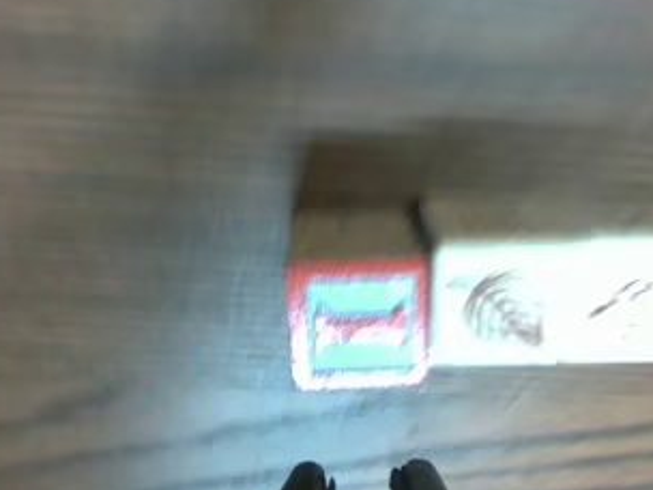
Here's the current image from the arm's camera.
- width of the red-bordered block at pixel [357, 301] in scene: 2.8 cm
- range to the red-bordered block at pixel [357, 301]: 14.5 cm
